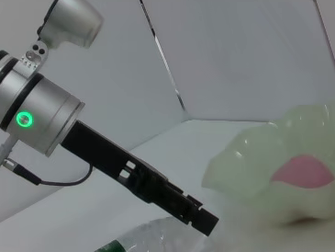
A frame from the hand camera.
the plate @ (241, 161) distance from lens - 61.2 centimeters.
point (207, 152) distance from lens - 82.1 centimeters.
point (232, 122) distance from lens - 91.9 centimeters.
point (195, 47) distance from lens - 90.8 centimeters.
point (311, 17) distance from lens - 66.6 centimeters.
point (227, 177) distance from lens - 57.8 centimeters.
